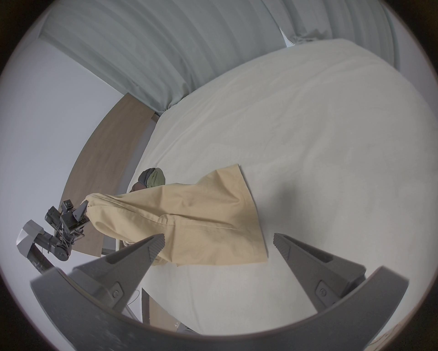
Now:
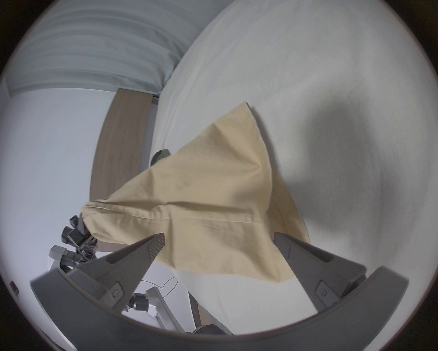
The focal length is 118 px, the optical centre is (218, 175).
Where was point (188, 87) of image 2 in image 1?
[194, 126]
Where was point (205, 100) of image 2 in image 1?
[208, 146]
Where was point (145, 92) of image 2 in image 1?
[149, 107]
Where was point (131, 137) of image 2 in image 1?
[123, 144]
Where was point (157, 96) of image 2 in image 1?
[158, 114]
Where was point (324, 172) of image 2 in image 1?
[270, 210]
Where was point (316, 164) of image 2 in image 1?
[267, 206]
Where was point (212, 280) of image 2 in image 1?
[188, 283]
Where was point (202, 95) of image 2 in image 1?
[206, 141]
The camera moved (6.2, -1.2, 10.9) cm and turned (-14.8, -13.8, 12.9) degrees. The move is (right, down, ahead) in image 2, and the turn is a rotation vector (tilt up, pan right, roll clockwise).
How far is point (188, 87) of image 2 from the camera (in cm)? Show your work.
In image 1: (194, 126)
Lens distortion: too large to triangulate
Depth by eye ~ 41.2 cm
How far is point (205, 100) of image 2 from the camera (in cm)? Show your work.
In image 1: (208, 146)
Lens distortion: too large to triangulate
Depth by eye ~ 28.6 cm
